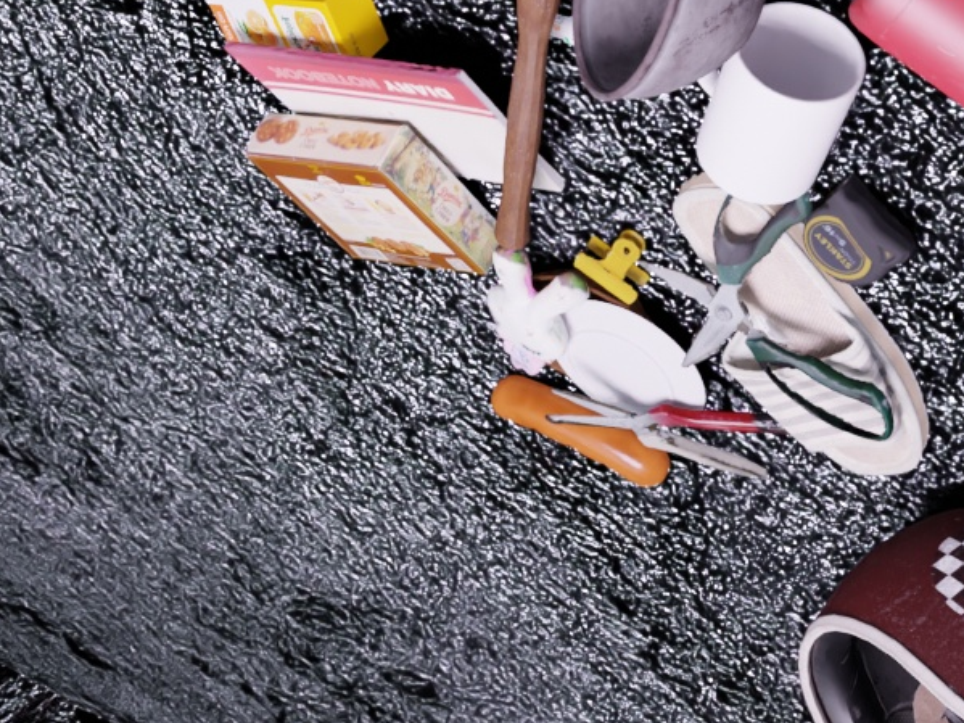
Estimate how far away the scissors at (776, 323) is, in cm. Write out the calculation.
Edges: (848, 186), (850, 471)
True size parallel to the image plane ≈ 18.1 cm
Size in the image = √((850 - 848)² + (471 - 186)²) = 285 px
Focal length ≈ 1480 px
Depth = focal length · true size / size in the image = 1480 · 18.1 / 285 = 94.0 cm
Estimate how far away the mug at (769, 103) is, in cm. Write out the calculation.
Edges: (824, 11), (731, 196)
True size parallel to the image plane ≈ 11.8 cm
Size in the image = √((824 - 731)² + (196 - 11)²) = 207 px
Depth = focal length · true size / size in the image = 1480 · 11.8 / 207 = 84.4 cm
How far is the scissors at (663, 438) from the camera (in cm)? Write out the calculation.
Edges: (548, 415), (768, 477)
True size parallel to the image plane ≈ 17.3 cm
Size in the image = √((768 - 548)² + (477 - 415)²) = 229 px
Depth = focal length · true size / size in the image = 1480 · 17.3 / 229 = 111.8 cm
